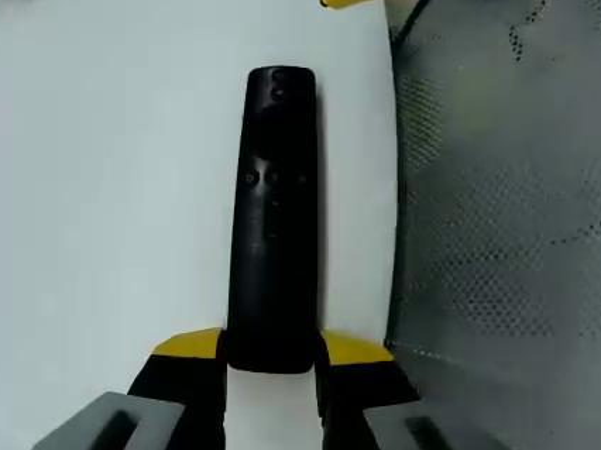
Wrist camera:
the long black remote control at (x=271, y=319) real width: 3.4 cm
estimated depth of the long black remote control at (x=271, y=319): 10.7 cm
